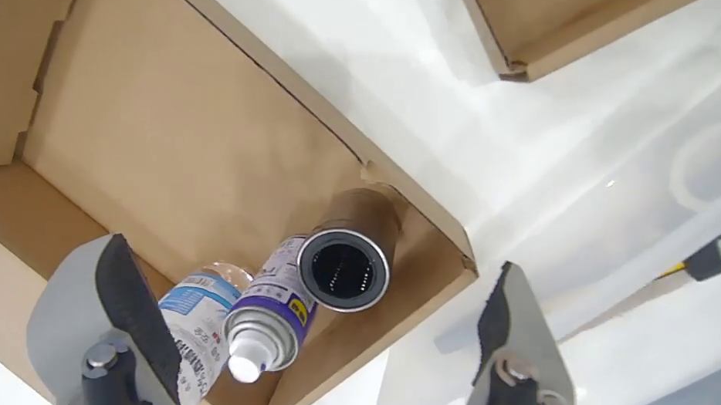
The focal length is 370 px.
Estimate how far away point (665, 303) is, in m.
0.235
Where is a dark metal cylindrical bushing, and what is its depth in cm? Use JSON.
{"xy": [346, 257], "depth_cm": 20.6}
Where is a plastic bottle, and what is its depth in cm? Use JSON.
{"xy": [196, 308], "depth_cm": 24.1}
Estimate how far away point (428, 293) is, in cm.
20.4
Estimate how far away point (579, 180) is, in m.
0.216
